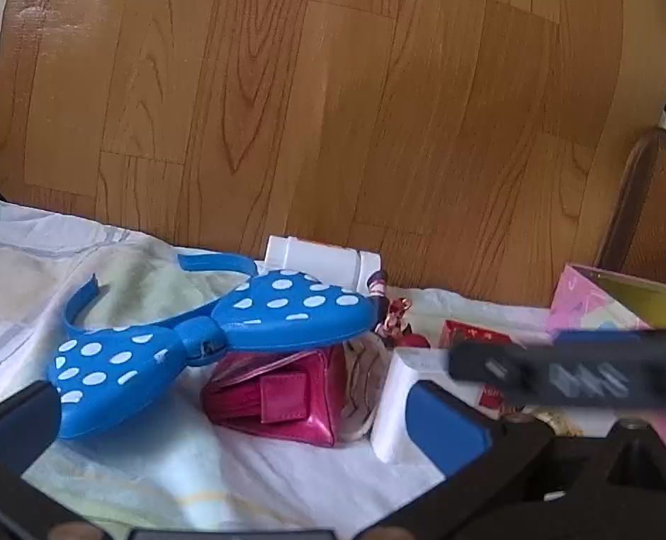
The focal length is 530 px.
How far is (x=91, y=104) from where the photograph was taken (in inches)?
18.63

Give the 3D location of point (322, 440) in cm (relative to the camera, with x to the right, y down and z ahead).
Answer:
(-0.3, 8.4, 25.2)

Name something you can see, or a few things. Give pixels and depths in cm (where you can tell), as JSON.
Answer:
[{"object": "wood-pattern board", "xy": [314, 54], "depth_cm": 47.9}, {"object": "shiny pink purse", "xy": [285, 398], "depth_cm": 25.4}, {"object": "white-dotted bow", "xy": [172, 352], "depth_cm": 22.5}, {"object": "white block", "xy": [397, 409]}]

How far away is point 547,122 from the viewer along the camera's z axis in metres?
0.528

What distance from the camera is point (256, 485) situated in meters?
0.203

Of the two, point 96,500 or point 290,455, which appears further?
point 290,455

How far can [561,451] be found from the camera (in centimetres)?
8.8

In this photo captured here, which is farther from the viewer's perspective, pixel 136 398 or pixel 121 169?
pixel 121 169

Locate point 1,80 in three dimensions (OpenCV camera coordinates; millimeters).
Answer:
(-343, -206, 455)

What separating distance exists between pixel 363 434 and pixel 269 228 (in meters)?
0.300

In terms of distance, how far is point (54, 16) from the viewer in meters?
0.443

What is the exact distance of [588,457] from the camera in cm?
8.3

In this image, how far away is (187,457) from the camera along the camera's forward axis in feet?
0.675

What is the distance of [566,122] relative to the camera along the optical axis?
0.531 metres

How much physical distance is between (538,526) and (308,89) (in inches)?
18.74

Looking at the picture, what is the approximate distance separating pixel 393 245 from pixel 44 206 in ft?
1.234

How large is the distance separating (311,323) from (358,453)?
7.3 cm
